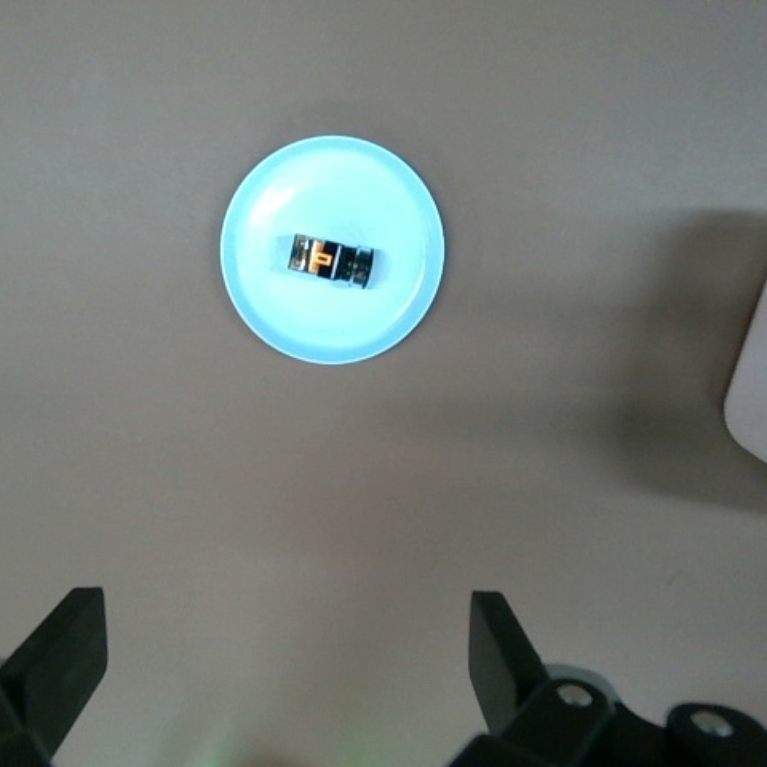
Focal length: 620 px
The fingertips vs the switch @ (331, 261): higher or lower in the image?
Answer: Lower
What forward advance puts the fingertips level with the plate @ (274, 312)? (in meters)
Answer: Around 0.386m
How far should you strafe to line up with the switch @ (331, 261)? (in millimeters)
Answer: 14mm to the right
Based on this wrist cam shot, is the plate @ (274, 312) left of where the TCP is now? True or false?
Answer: True
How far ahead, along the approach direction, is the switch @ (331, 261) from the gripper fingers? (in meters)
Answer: Around 0.346m
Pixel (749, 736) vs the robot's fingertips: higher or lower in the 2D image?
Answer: Lower
